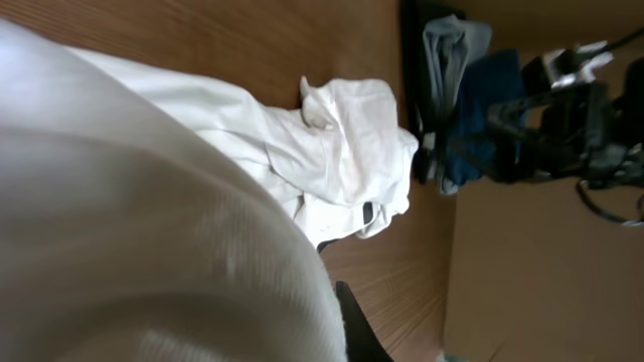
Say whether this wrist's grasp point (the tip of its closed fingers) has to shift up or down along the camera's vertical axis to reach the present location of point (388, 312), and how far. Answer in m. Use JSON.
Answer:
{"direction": "down", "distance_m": 0.170}

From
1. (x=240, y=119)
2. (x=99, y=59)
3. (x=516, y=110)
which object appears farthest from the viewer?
(x=516, y=110)

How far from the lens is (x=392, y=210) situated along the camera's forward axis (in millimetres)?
362

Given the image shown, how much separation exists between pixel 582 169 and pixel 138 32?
349mm

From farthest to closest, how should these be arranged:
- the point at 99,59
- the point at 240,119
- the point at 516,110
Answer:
the point at 516,110, the point at 240,119, the point at 99,59

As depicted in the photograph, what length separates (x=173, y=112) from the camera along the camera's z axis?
0.592 ft

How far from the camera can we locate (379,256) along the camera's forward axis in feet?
1.52

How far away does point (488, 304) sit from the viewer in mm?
783

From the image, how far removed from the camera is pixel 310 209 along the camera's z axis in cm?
26.7

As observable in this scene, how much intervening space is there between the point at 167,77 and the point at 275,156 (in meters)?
0.08

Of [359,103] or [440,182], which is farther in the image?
[440,182]

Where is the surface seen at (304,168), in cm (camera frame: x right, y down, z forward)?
(-1.3, -1.0, 23.3)

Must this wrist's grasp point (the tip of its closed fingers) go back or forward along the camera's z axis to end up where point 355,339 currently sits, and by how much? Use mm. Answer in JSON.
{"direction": "back", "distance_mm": 33}

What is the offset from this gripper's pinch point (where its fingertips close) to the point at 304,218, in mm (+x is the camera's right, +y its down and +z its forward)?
(-14, -4, 173)

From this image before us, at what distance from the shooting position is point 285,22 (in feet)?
0.89

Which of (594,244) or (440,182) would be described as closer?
(440,182)

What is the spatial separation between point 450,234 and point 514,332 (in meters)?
0.26

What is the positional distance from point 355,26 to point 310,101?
5.94 inches

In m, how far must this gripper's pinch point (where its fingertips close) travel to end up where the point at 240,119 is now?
0.14

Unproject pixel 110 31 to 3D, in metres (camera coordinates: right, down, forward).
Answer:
(-0.108, -0.077, 0.165)

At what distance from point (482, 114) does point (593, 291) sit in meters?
0.49

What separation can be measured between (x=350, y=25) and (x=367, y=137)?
0.491 ft

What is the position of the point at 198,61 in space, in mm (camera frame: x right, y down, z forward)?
(-79, -77, 207)

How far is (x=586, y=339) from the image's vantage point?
26.72 inches

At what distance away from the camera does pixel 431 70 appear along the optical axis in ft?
1.56

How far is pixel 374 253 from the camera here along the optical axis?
1.475ft

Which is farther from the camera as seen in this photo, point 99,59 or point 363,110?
point 363,110
